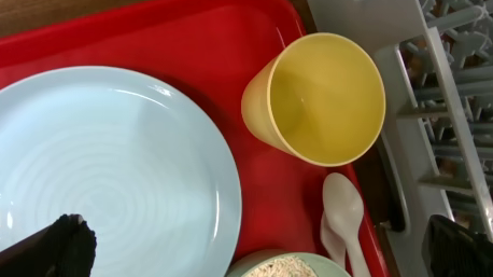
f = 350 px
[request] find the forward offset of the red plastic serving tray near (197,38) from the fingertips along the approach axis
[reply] 18.6 cm.
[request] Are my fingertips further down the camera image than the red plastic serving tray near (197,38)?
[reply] Yes.
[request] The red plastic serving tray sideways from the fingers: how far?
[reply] Left by 4.5 cm.
